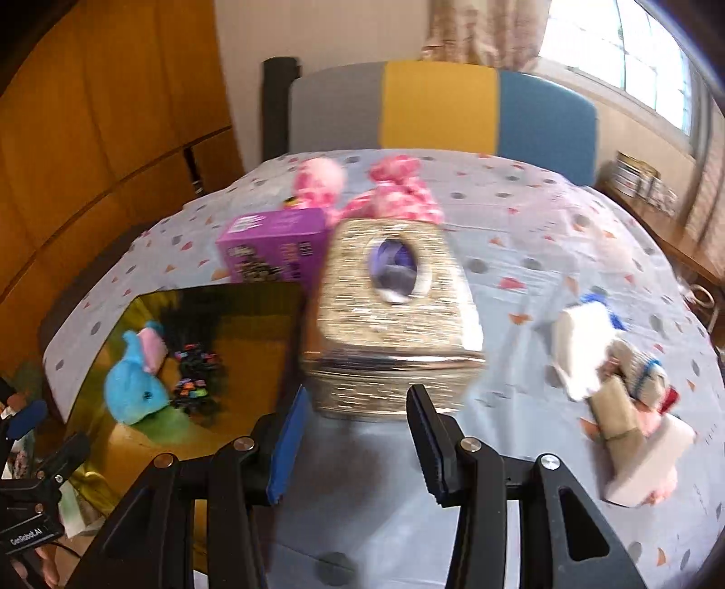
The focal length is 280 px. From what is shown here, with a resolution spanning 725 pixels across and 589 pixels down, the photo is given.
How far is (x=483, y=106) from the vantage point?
619 mm

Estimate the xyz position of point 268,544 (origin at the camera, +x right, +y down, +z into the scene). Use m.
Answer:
(-0.070, 0.181, 0.157)

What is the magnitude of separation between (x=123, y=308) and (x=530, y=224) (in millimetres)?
782

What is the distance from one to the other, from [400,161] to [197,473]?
35.1 centimetres

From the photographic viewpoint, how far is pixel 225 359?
0.941 ft

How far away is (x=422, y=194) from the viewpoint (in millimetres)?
324

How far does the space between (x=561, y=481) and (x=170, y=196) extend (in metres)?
1.373

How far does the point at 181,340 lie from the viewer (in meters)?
0.300

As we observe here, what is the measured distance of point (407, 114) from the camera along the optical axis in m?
0.724

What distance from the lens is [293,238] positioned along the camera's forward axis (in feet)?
0.869

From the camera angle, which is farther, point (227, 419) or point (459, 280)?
point (227, 419)

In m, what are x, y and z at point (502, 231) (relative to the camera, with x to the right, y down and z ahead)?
(0.264, -0.154, 0.437)

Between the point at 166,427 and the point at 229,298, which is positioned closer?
the point at 166,427

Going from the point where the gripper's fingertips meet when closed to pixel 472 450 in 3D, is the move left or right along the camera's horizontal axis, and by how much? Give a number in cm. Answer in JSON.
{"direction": "right", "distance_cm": 3.3}

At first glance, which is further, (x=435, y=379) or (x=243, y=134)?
(x=243, y=134)

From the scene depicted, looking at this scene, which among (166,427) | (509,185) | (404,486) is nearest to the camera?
(404,486)

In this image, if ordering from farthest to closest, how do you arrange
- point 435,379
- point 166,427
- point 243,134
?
point 243,134, point 166,427, point 435,379

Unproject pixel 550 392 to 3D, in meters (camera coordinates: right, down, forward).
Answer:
(0.204, 0.079, 0.233)

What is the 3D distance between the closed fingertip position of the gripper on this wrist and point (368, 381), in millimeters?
45

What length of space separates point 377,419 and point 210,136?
4.839 feet

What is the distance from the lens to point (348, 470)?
0.203 meters

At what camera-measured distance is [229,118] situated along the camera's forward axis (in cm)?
109.5

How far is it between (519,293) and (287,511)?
0.362 m

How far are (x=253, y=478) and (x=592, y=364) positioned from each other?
353 millimetres

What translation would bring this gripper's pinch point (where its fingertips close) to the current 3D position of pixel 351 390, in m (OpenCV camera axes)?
(-0.004, 0.013, 0.054)

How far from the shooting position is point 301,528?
0.552 feet

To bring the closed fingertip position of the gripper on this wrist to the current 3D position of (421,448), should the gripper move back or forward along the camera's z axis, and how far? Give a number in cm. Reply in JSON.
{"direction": "back", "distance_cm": 4.9}
